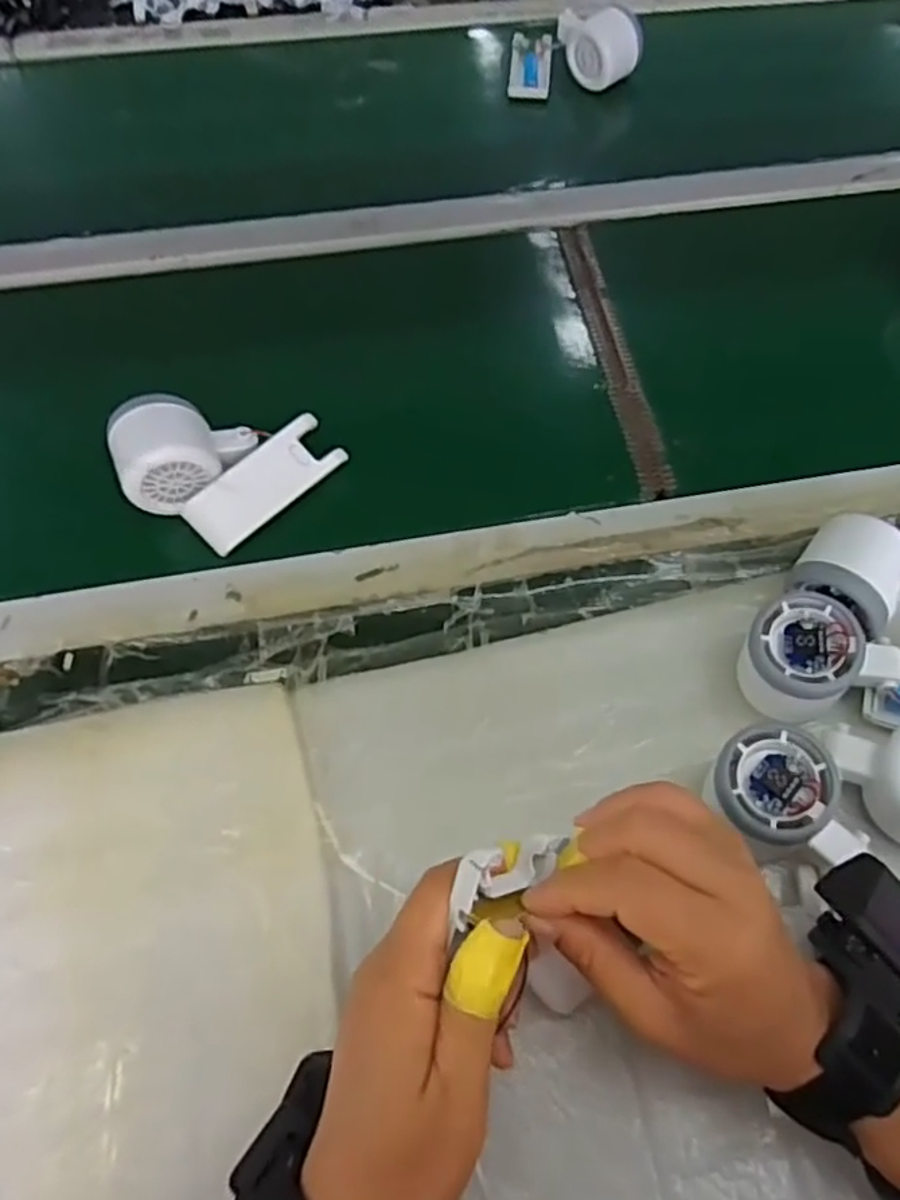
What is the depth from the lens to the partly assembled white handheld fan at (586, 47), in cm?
77.8
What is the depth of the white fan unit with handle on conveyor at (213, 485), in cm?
50.0
